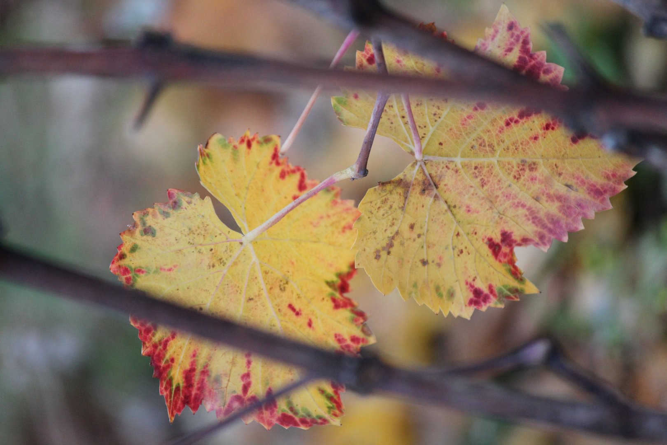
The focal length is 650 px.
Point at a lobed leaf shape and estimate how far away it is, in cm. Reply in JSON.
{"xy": [247, 283], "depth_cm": 24.1}
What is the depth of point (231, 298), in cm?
23.9
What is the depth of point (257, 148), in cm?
23.5
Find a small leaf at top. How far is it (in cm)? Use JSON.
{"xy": [474, 184], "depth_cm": 22.7}
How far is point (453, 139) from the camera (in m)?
0.228
